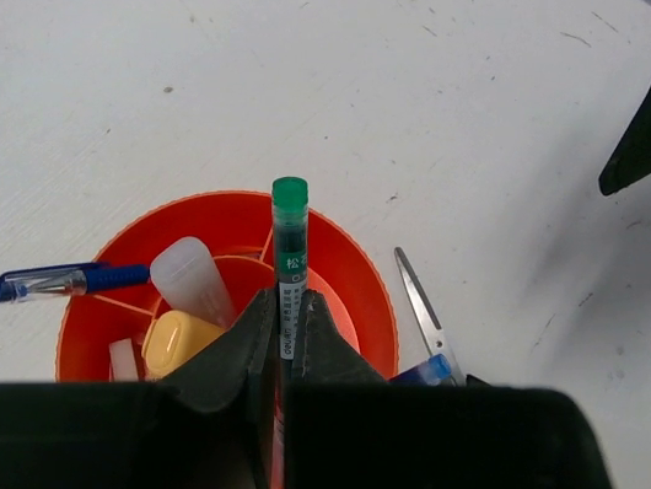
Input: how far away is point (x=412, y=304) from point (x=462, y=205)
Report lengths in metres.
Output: Close to 0.088 m.
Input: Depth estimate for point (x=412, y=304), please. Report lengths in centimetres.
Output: Maybe 32.7 cm.
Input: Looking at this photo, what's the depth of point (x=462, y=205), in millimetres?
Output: It's roughly 362 mm from the lens.
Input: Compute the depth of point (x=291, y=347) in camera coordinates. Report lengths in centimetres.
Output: Depth: 14.0 cm.
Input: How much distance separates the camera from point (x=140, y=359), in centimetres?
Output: Close to 24.6 cm.
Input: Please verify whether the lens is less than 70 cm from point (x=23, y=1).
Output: Yes
